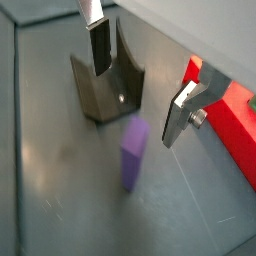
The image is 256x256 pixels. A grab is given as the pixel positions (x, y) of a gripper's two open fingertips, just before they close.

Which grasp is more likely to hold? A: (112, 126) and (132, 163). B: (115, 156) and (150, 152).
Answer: B

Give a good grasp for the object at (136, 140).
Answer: [[118, 143], [150, 162]]

